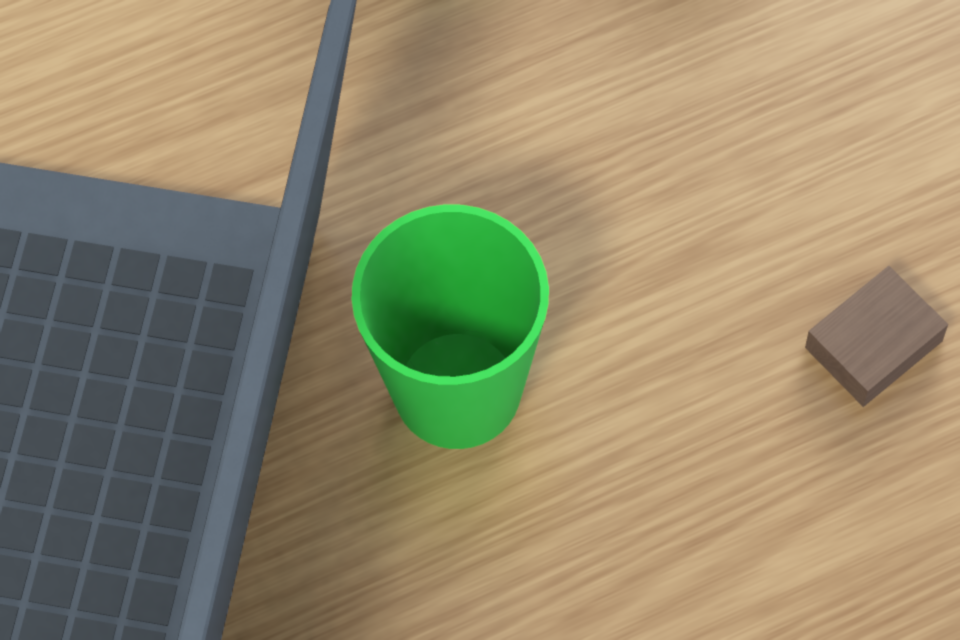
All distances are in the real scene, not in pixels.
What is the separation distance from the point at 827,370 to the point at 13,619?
0.33 metres

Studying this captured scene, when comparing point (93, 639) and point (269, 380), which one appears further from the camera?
point (93, 639)

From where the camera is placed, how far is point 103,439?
3.559ft

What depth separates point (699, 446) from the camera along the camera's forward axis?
1.09m

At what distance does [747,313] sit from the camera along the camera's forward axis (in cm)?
111.4

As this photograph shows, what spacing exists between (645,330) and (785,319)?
2.19 inches

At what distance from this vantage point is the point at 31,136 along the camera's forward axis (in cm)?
115.3

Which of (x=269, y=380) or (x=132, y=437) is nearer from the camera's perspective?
(x=269, y=380)

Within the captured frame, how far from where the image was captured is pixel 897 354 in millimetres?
1088

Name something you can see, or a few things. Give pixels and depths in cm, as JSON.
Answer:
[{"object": "cup", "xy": [452, 319], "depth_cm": 109.9}]

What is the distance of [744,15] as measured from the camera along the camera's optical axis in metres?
1.17

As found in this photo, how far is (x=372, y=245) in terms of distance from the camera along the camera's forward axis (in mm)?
1027

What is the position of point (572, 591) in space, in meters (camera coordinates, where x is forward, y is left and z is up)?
(1.070, -0.035, -0.103)

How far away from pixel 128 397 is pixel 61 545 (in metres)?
0.07

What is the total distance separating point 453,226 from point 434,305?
5.6cm

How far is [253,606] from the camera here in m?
1.07

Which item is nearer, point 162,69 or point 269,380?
point 269,380

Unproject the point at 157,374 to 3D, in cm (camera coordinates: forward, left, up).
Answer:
(109.5, 12.6, -2.1)
